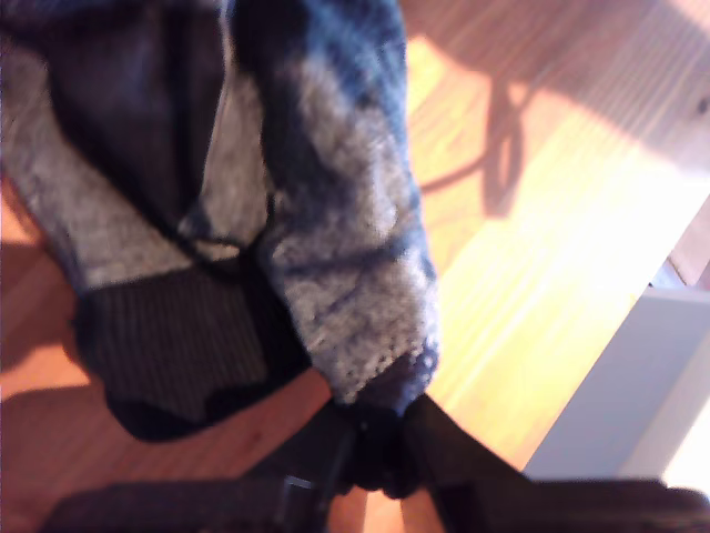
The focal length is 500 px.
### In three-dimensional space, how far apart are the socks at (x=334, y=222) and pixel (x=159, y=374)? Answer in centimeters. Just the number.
5.3

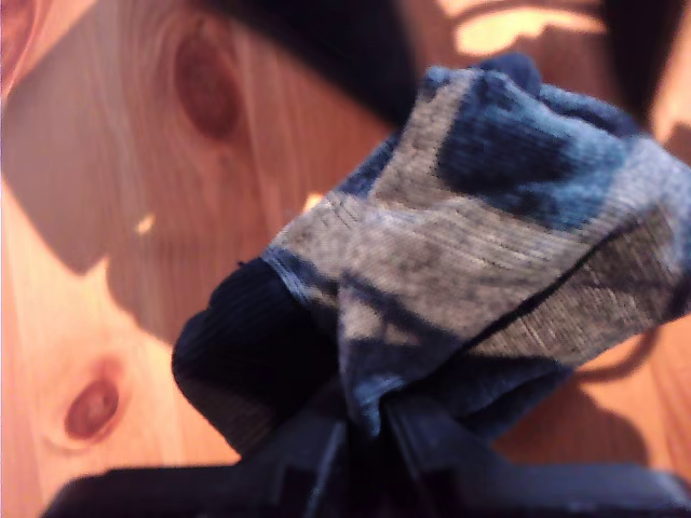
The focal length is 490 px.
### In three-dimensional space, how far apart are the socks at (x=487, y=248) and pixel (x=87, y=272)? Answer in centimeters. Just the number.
13.2

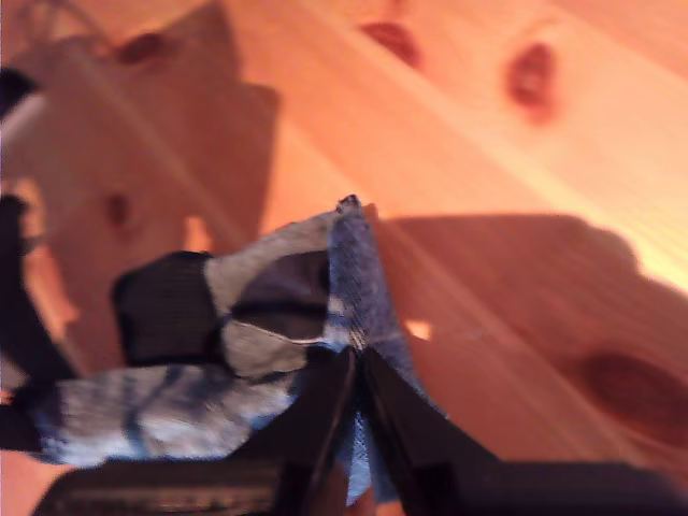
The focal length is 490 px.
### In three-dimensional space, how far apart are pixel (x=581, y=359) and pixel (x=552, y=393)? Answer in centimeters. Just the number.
1.4

